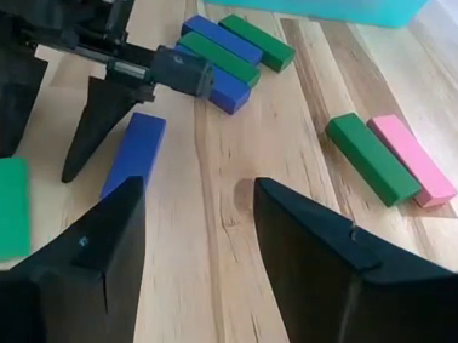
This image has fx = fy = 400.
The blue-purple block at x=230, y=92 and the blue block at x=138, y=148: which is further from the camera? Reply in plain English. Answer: For the blue-purple block at x=230, y=92 versus the blue block at x=138, y=148, the deeper object is the blue-purple block.
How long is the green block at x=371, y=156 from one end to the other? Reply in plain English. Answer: The true length of the green block at x=371, y=156, not its pixel size, is 0.075m.
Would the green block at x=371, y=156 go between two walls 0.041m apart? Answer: Yes
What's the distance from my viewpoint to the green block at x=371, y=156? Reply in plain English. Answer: From the lens, the green block at x=371, y=156 is about 0.285m away.
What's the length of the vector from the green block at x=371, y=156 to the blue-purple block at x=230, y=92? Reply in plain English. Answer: In the real scene, the green block at x=371, y=156 and the blue-purple block at x=230, y=92 are separated by 0.113m, point to point.
